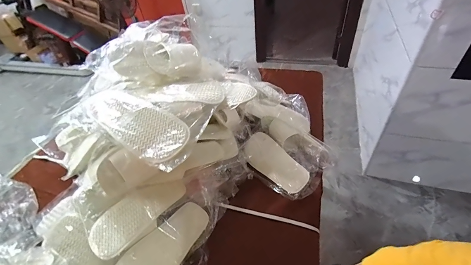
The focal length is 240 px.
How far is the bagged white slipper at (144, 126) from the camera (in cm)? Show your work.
Edge pixels: (87, 101), (182, 149)
Physical size across the view ≈ 23.4 cm
Size in pixels = √((182 - 87)² + (149 - 101)²) = 106 px
Depth = focal length × physical size / size in pixels = 240 × 23.4 / 106 = 53.0 cm
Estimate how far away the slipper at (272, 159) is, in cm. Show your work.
Edge pixels: (247, 139), (301, 189)
Physical size across the view ≈ 21.3 cm
Size in pixels = √((301 - 247)² + (189 - 139)²) = 74 px
Depth = focal length × physical size / size in pixels = 240 × 21.3 / 74 = 69.1 cm
